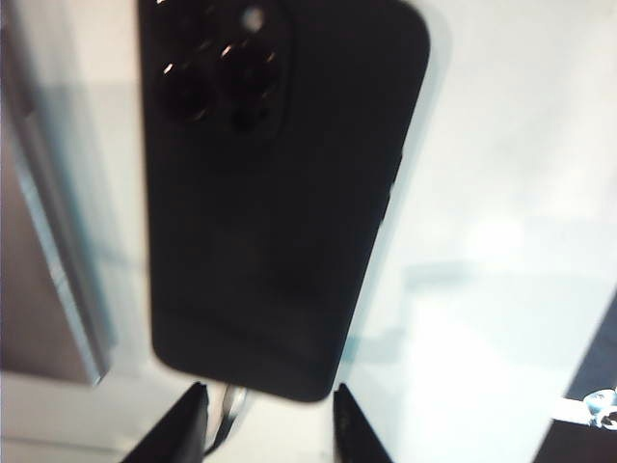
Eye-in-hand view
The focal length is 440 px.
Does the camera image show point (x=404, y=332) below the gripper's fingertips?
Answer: No.
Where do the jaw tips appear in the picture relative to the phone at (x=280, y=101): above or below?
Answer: Below.
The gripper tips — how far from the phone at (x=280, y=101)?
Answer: Roughly 0.080 metres.
